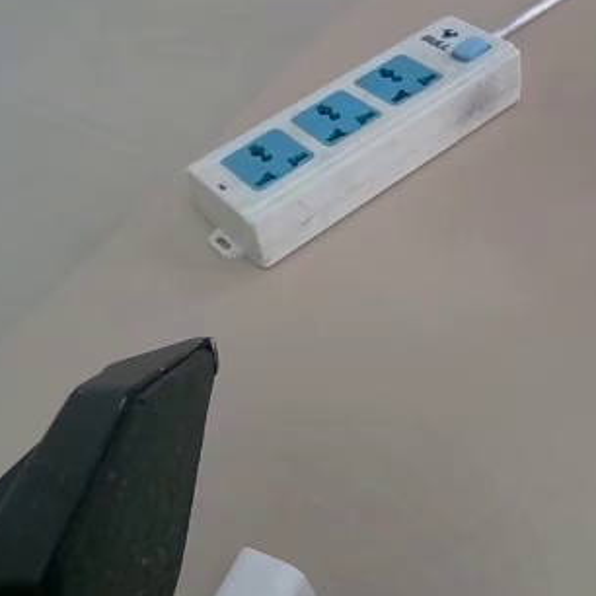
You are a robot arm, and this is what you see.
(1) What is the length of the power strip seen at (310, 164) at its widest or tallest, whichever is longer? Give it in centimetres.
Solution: 17.4 centimetres
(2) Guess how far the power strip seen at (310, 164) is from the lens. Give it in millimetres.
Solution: 346 millimetres
